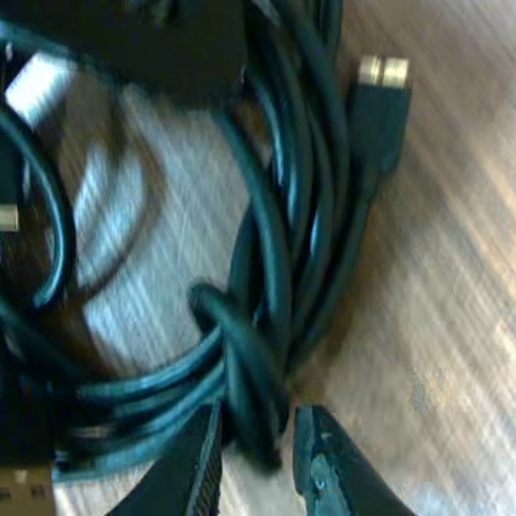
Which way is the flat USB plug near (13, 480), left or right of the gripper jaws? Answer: left
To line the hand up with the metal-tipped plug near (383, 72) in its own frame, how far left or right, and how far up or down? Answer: right 0.029 m, then up 0.065 m
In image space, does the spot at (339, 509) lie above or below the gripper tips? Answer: below
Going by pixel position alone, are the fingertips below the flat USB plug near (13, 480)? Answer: no
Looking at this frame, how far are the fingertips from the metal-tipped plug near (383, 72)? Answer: 0.087 m
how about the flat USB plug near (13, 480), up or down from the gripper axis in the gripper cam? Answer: down
